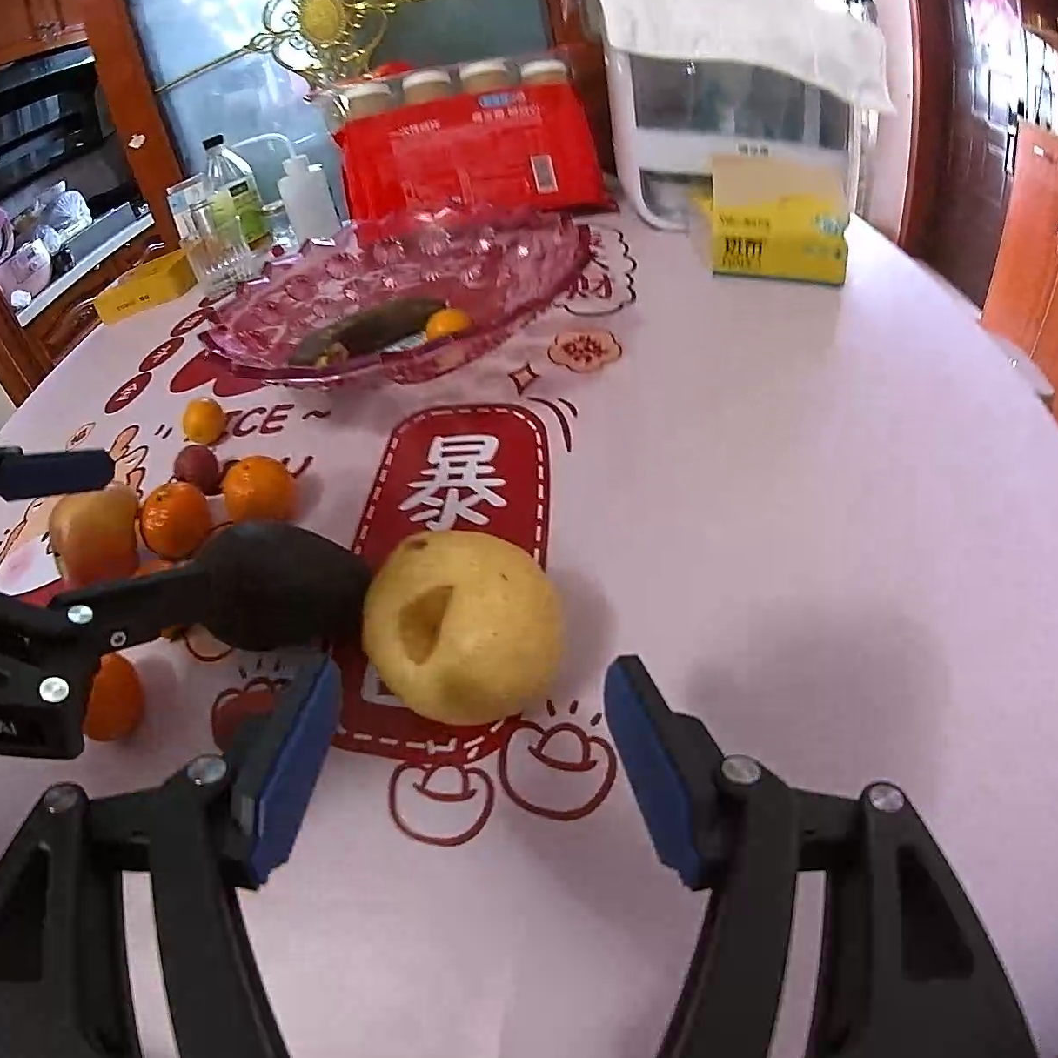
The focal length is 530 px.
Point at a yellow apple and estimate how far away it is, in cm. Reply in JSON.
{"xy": [462, 616], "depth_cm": 16.0}
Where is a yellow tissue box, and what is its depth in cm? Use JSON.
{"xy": [776, 215], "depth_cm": 34.5}
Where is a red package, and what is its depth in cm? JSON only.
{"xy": [515, 144], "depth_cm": 45.8}
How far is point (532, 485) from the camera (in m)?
0.266
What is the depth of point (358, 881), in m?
0.158
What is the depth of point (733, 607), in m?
0.204
